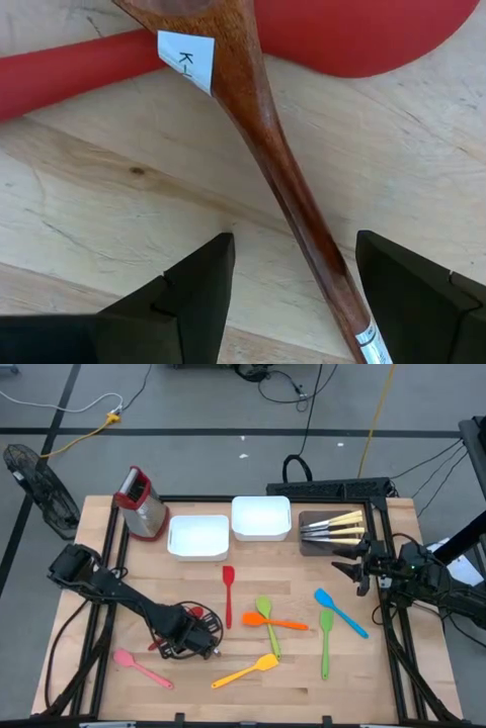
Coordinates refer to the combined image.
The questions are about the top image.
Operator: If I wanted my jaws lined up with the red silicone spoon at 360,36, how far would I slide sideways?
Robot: Roughly 14mm to the right for the red silicone spoon at 360,36.
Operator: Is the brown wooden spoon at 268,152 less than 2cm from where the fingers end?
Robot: No.
